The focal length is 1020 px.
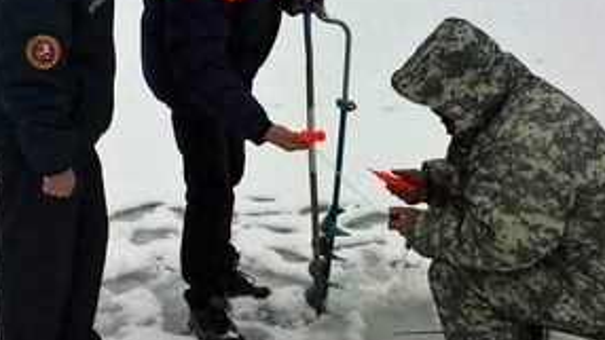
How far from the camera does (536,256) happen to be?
2.81 m

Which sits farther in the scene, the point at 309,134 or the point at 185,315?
the point at 185,315

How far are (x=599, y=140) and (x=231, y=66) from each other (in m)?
1.38

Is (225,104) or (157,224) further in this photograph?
(157,224)

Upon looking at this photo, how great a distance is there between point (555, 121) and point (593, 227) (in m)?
0.34

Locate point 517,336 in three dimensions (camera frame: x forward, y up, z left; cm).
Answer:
(312, -51, -65)

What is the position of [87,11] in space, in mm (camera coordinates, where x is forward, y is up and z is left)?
(3092, 483, 653)

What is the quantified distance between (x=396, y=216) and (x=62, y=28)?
3.75 feet

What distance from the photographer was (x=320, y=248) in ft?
13.5

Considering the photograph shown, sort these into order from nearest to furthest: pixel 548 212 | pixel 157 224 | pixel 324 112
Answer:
pixel 548 212, pixel 157 224, pixel 324 112

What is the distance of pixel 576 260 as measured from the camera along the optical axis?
292 cm

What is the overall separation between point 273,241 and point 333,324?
34.9 inches

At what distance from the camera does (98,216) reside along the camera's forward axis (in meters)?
3.50

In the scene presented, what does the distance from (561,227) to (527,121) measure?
12.0 inches

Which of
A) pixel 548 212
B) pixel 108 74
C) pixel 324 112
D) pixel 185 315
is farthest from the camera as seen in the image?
pixel 324 112

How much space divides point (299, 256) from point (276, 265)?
17 cm

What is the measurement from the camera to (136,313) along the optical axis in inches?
164

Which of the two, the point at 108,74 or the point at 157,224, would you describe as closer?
the point at 108,74

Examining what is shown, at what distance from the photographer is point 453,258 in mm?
2937

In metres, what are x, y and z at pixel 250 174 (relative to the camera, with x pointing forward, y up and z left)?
(5.92, -0.02, 0.30)

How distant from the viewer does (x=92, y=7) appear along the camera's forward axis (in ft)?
10.2

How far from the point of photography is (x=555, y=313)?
2956mm

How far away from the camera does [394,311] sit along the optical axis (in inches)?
165
